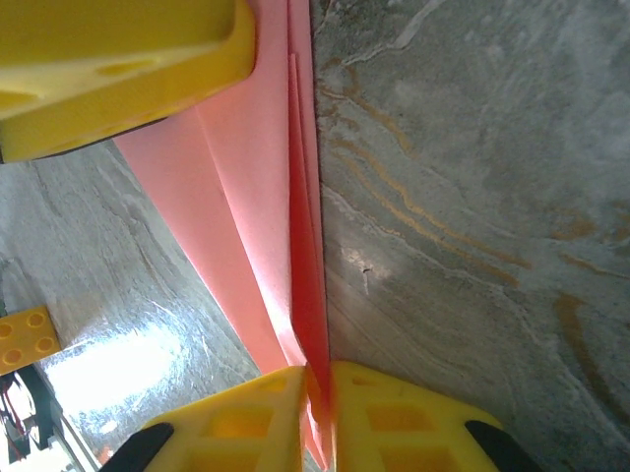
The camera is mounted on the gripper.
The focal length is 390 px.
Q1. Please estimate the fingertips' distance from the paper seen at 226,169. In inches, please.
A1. 2.3 inches

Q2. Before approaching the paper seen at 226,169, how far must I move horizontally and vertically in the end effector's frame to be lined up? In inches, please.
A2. 0.9 inches left, 1.8 inches up

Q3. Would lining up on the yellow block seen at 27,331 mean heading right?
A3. no

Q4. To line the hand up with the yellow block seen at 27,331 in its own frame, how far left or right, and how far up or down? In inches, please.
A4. 6.9 inches left, 3.1 inches down

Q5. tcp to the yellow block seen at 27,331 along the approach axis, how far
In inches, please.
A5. 4.5 inches

